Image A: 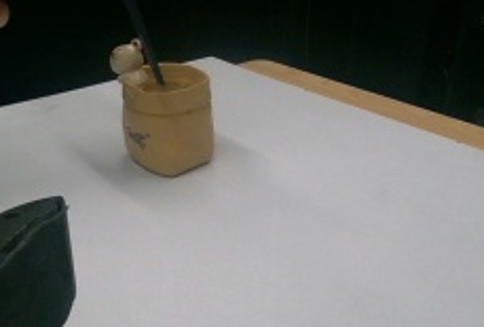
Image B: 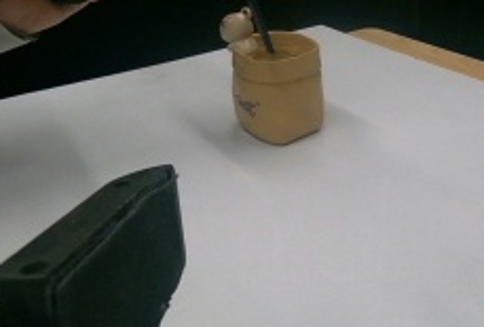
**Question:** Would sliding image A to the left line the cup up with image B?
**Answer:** no

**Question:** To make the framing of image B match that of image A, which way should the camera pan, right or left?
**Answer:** right

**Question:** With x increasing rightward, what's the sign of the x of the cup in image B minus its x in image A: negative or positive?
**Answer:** positive

